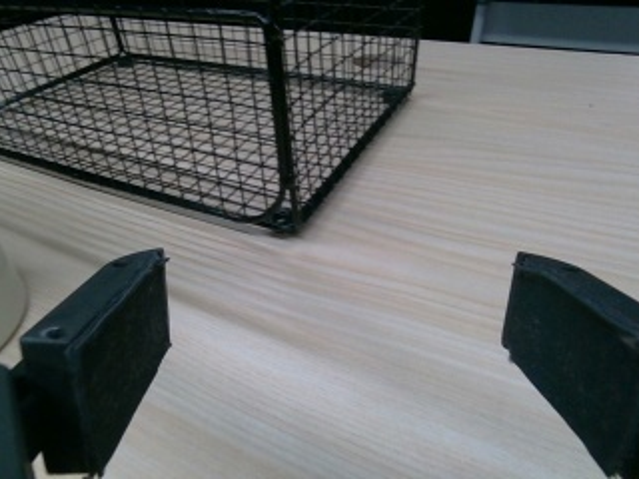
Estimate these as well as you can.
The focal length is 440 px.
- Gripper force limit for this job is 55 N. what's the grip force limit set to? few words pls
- 55 N
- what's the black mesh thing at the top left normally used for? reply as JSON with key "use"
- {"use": "holding or storing items"}
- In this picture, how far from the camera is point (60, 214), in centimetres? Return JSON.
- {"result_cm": 24.5}
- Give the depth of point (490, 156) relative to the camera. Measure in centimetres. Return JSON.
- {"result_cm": 27.9}
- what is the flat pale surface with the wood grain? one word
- table
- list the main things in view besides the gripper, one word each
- basket, table
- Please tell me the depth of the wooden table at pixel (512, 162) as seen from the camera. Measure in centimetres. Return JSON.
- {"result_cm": 27.2}
